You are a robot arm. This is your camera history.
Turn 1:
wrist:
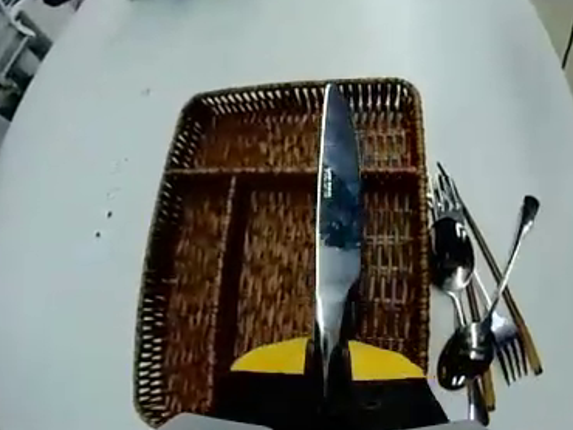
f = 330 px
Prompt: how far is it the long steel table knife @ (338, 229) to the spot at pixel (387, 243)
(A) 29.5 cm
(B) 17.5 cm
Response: (B) 17.5 cm

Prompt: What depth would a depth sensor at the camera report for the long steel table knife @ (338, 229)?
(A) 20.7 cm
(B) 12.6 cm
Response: (B) 12.6 cm

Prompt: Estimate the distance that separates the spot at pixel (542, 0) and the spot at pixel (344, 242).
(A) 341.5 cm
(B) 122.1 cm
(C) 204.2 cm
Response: (C) 204.2 cm

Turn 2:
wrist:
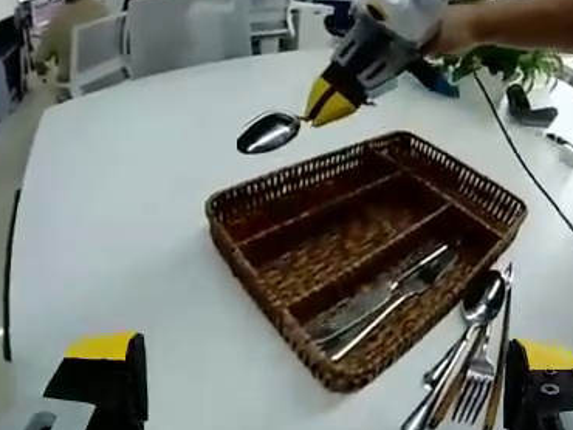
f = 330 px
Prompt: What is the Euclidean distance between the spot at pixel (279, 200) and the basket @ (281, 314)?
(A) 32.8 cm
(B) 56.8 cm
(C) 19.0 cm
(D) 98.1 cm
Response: (C) 19.0 cm

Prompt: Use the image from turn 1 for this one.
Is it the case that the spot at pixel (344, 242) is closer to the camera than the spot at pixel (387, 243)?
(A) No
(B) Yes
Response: (B) Yes

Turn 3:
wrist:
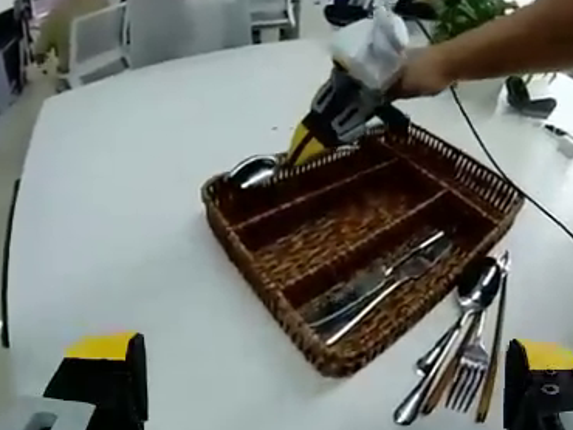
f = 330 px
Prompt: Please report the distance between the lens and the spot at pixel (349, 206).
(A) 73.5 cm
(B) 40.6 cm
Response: (B) 40.6 cm

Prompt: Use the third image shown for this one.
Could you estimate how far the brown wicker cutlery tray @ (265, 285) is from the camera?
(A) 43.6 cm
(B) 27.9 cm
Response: (B) 27.9 cm

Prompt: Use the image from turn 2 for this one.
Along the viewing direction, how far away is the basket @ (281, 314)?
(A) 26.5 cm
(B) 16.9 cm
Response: (A) 26.5 cm

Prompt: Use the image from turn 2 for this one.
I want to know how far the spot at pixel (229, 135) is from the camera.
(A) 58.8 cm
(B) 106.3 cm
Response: (A) 58.8 cm

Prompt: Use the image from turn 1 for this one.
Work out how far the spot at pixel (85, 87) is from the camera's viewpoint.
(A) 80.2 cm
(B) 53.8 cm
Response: (B) 53.8 cm

